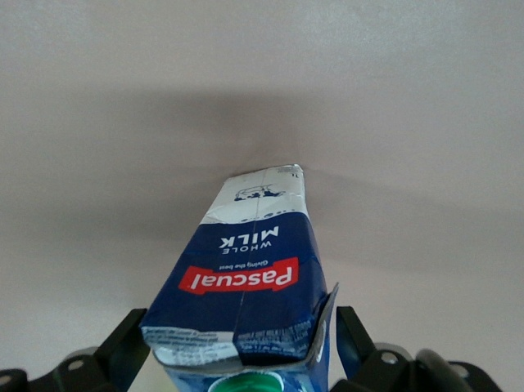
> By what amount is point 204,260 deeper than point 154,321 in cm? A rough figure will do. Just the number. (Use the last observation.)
4
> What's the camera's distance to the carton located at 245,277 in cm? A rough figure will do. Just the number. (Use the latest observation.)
14
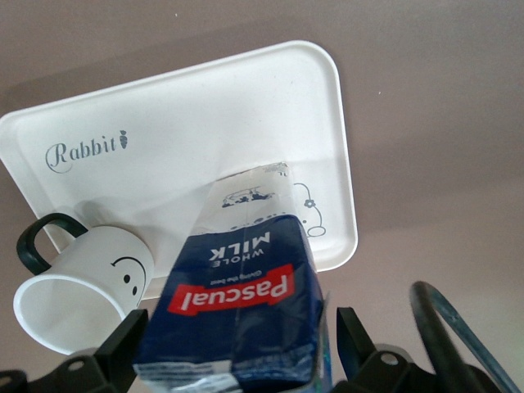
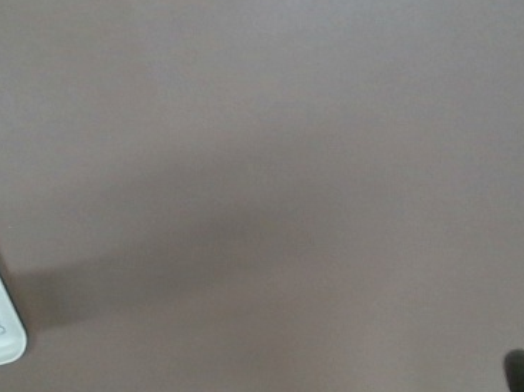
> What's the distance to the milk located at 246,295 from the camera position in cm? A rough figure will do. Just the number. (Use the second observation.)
14
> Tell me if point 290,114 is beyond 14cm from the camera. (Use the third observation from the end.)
yes
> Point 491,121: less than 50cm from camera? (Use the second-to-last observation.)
yes
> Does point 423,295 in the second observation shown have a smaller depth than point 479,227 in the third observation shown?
yes
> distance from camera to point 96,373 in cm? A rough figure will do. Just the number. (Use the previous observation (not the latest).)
10
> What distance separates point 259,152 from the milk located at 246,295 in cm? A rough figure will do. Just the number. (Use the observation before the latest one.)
16
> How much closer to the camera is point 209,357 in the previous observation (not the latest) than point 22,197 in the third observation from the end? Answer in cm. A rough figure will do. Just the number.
22
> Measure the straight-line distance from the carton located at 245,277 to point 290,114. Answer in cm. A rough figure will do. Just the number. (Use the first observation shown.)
17
